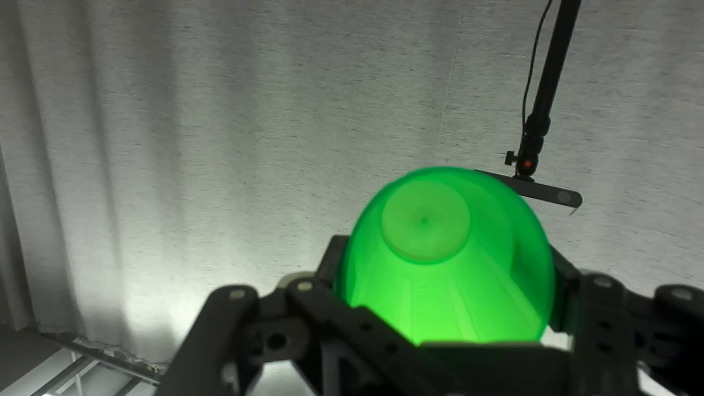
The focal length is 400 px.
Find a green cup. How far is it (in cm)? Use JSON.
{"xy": [446, 268], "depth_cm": 16.0}
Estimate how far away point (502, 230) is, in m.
0.155
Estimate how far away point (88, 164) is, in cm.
121.9
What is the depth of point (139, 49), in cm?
105.4
